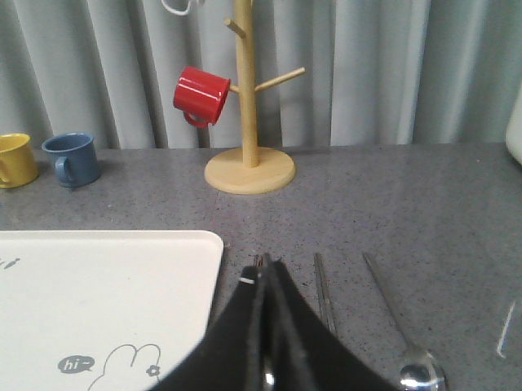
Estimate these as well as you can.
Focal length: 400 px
Question: Should a rope on the tray @ (106,309) be pulled rightwards to centre it in the frame?
Answer: yes

Question: From the wrist camera's view, if the gripper slides left, is it moving toward or away from the spoon @ (421,371)?
Answer: away from

Question: Would turning the camera right swing it away from or toward the tray @ (106,309)?
Answer: away from

